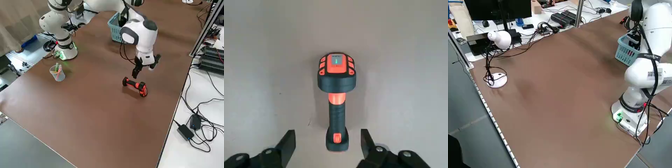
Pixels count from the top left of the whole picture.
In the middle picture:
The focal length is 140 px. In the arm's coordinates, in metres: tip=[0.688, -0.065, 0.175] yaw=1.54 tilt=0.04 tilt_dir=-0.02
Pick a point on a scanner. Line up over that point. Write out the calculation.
Scanner: pixel (336, 101)
Spot straight below the gripper: (331, 107)
Gap right in the image ≈ 0.009 m
Gap up in the image ≈ 0.011 m
Image right, in the arm's axes = (cos(yaw), sin(yaw)) = (cos(1.54), sin(1.54)) = (0.031, 1.000)
Image up, in the arm's axes = (-sin(yaw), cos(yaw)) = (-1.000, 0.031)
Move = gap right × image right + gap up × image up = 0.009 × (0.031, 1.000) + 0.011 × (-1.000, 0.031) = (-0.011, 0.009) m
New position = tip + move = (0.688, -0.065) + (-0.011, 0.009) = (0.677, -0.056) m
Distance to move = √((-0.011)² + 0.009²) = 0.014 m
Lined up already (within 0.02 m)? 0.014 < 0.02, so yes
